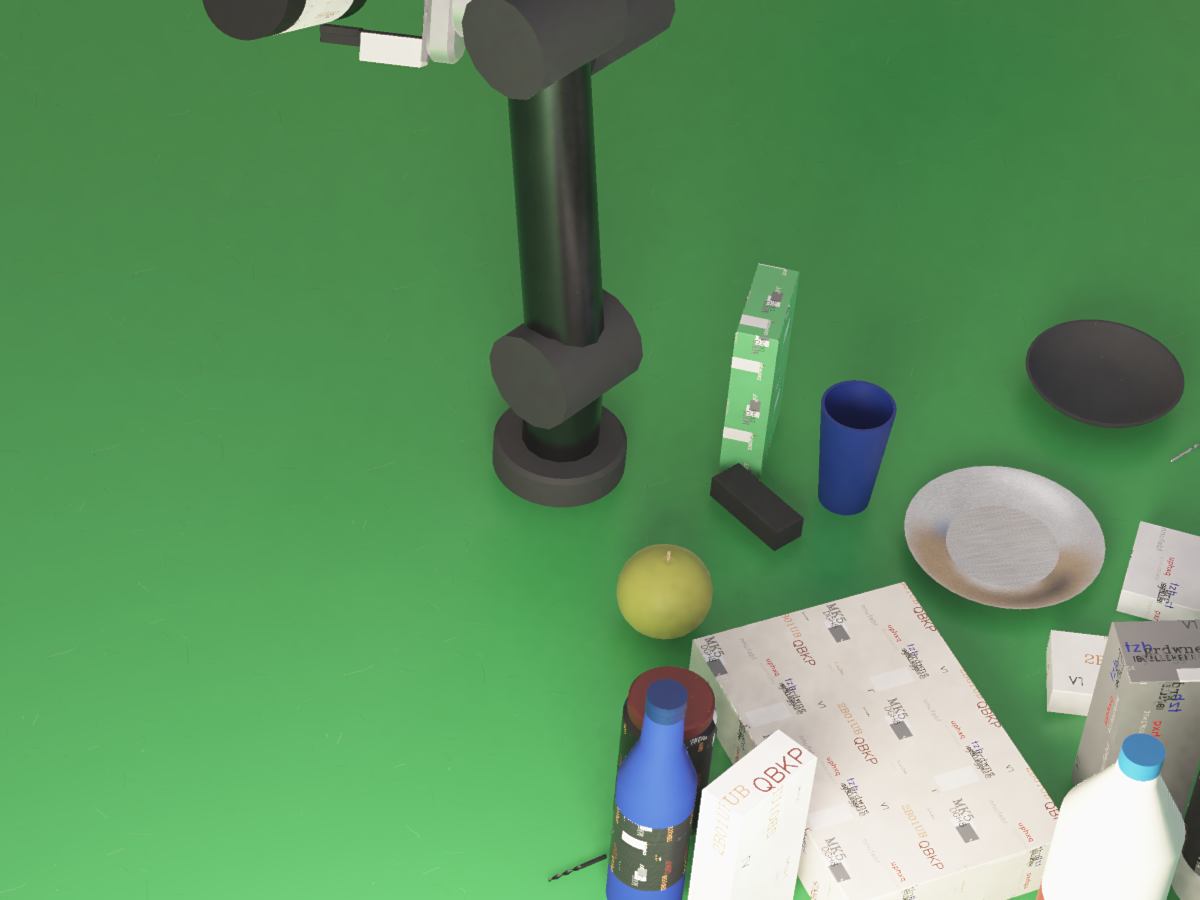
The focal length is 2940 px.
* **direct distance the spot at pixel (426, 387)–the box at (1147, 700) (centimeters):** 77
* **the spot at pixel (1090, 800)/the cup at (852, 443) closer to camera:** spot at pixel (1090, 800)
* **the block at (756, 506) distance to camera (centimeters):** 257
* **the box at (1147, 700) observed depth (centimeters):** 224
* **the spot at pixel (1067, 682) observed depth (centimeters):** 244
* **the spot at pixel (609, 416) range from camera (centimeters):** 263
* **point-to-point distance the block at (756, 506)–the cup at (852, 443) (centimeters):** 10
* **depth reading for the spot at pixel (1037, 772) (centimeters):** 240
